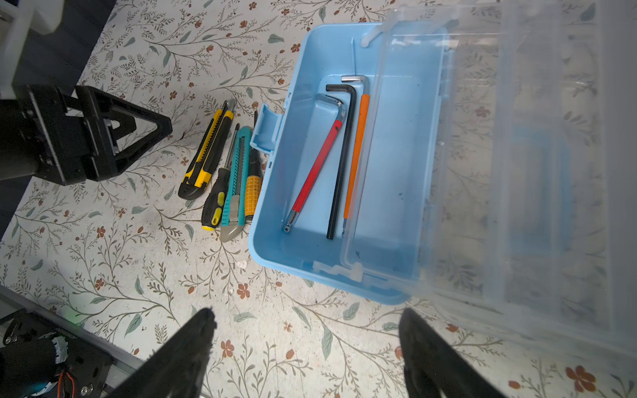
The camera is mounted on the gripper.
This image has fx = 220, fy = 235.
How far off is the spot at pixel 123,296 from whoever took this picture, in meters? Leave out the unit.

0.326

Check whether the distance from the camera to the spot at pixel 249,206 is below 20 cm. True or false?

False.

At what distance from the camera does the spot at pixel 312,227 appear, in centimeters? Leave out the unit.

27.9

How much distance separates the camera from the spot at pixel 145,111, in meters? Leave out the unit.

0.212

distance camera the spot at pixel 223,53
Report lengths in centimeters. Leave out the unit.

40.1

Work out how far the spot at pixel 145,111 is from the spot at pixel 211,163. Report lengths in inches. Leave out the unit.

4.8

